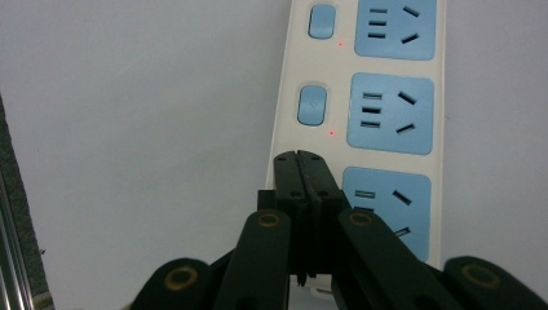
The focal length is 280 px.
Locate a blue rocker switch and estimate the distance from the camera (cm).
(312, 105), 12.3cm

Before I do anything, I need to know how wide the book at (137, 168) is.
I can't see the book here.

